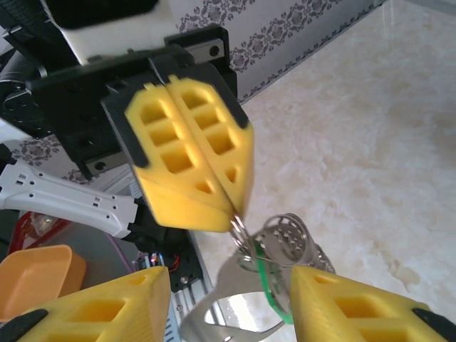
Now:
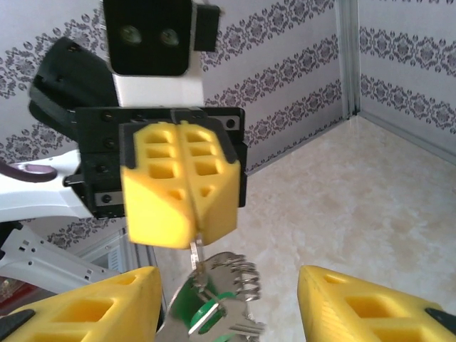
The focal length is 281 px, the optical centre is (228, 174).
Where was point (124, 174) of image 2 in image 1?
moved
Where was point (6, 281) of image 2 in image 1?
[45, 219]
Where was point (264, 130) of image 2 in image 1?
[279, 32]
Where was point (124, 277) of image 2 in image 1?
on the gripper
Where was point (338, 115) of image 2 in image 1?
[367, 2]
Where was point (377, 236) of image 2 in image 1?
[417, 135]
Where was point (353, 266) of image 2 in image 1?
[388, 169]
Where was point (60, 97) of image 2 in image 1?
moved
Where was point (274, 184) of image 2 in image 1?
[294, 93]
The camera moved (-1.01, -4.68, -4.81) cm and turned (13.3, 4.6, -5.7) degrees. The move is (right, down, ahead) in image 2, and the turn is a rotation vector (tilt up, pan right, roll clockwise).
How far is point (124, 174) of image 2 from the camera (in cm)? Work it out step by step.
Same point in image 1: it moved, so can't triangulate
Depth: about 11.3 cm
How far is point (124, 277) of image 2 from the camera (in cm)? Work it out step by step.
Same point in image 1: it moves with the camera, so can't triangulate
Depth: about 8.3 cm
